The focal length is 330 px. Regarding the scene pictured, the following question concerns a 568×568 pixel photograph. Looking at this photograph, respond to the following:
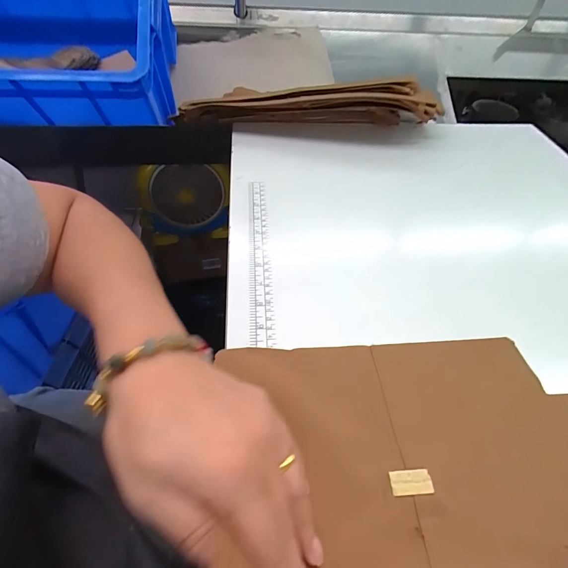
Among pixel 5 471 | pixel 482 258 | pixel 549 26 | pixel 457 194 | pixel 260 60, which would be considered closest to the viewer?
pixel 5 471

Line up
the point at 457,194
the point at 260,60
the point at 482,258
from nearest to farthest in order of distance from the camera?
the point at 457,194 → the point at 482,258 → the point at 260,60

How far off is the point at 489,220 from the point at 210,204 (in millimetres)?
622

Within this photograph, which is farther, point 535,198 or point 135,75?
point 535,198

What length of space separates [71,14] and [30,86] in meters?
0.331

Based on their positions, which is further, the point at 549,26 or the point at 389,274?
the point at 549,26

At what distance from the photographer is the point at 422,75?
838 mm

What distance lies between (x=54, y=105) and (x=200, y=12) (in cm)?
41.7

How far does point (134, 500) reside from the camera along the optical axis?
0.149 meters

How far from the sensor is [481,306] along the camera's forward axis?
0.621m

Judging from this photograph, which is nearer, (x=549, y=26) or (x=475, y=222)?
(x=475, y=222)

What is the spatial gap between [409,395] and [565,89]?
97.5 centimetres

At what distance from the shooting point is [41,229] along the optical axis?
25.1 cm

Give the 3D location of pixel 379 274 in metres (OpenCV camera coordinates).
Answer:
(0.188, -0.019, 0.644)

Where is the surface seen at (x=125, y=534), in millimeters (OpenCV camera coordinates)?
(-133, 210, 272)

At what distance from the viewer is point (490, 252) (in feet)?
1.889

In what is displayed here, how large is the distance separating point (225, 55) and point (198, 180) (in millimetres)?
270

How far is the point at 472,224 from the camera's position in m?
0.550

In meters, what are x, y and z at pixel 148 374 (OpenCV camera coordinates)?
(-0.075, 0.050, 0.180)

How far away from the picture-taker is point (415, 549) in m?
0.199

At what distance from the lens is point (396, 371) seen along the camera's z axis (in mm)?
276

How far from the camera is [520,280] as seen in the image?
0.577 m

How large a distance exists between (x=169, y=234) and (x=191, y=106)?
438 mm
